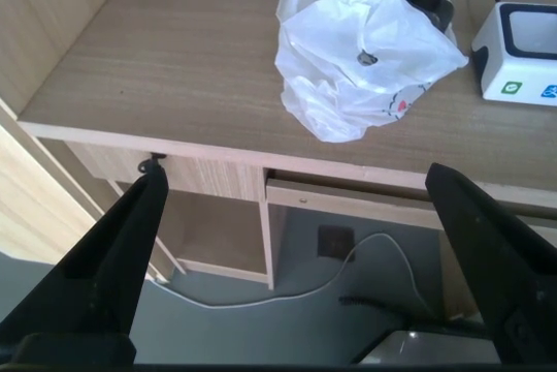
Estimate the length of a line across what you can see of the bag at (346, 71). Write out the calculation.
Real span ~ 18.2 cm
Edges: (280, 71), (453, 71)
Span in the image = 453 - 280 = 173 px
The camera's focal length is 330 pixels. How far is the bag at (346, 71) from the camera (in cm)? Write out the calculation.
Depth = focal length * real span / span in the image = 330 * 18.2 / 173 = 34.7 cm
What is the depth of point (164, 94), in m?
0.442
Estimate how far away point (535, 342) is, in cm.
7.5
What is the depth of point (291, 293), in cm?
99.8
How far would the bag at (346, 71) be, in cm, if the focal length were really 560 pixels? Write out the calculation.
Depth = focal length * real span / span in the image = 560 * 18.2 / 173 = 58.9 cm
